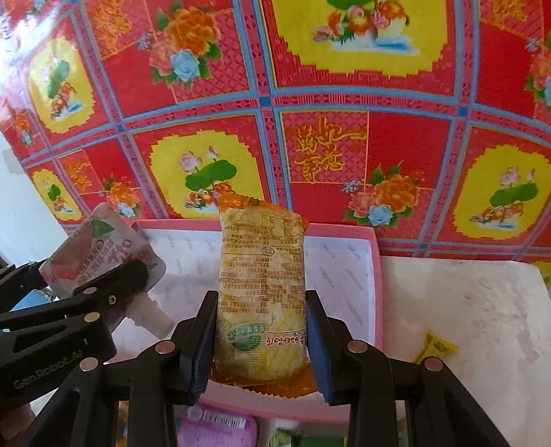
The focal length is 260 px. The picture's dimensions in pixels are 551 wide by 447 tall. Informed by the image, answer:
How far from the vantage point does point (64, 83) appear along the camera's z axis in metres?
0.169

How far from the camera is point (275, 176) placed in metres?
0.220

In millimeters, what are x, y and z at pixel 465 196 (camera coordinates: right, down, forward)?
(167, -25, 183)

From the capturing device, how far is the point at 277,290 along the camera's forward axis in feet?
0.349

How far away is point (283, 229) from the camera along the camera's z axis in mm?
128

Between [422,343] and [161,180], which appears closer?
[422,343]

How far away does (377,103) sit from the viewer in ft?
0.514

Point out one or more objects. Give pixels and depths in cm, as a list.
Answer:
- purple tin (220, 434): 13.1 cm
- white table (475, 311): 17.9 cm
- yellow corn snack packet (261, 285): 10.7 cm
- small yellow candy (437, 345): 15.7 cm
- pouch (102, 251): 14.5 cm

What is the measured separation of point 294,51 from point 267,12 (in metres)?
0.034

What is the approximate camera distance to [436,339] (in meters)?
0.161

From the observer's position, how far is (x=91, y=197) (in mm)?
285

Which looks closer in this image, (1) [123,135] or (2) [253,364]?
(2) [253,364]

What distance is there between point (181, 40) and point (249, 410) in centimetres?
25.9

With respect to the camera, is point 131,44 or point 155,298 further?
point 155,298

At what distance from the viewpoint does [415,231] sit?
0.226 meters

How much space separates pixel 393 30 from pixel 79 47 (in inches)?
9.92

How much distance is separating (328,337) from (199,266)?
208mm

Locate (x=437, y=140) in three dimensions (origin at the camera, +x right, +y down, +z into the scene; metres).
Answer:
(0.122, -0.062, 0.160)
